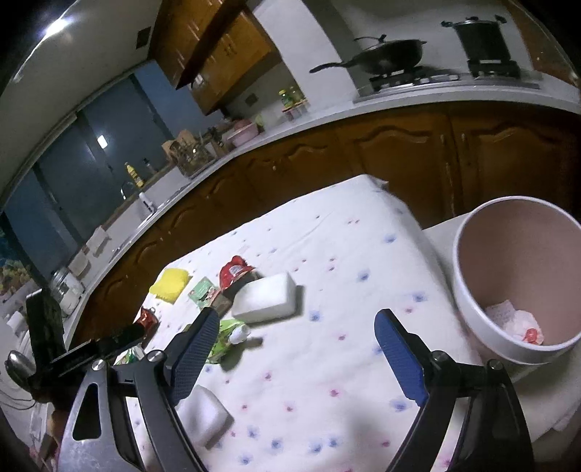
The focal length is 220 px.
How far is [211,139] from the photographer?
5.369 feet

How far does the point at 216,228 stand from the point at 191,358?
146.3 cm

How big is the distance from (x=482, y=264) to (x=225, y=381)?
36.6 centimetres

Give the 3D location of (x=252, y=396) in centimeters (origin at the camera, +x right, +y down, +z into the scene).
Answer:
(-4.5, 15.5, 19.5)

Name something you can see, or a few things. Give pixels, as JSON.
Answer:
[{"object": "bin", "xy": [523, 283]}]

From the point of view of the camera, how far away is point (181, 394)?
0.214 feet

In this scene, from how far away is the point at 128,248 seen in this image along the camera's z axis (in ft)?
3.649

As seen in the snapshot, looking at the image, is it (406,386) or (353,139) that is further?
(353,139)

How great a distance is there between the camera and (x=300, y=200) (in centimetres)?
48.3

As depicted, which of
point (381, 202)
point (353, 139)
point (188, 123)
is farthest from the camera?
point (188, 123)

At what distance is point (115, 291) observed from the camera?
3.463 ft

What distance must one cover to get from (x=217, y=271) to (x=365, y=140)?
0.665 m

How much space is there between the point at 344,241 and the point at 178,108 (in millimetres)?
2207

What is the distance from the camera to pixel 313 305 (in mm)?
256

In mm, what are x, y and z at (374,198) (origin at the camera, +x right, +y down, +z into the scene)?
(133, -86, 353)

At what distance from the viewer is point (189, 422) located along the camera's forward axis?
6.83 inches

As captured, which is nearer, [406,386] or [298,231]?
[406,386]

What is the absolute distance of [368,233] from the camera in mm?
296
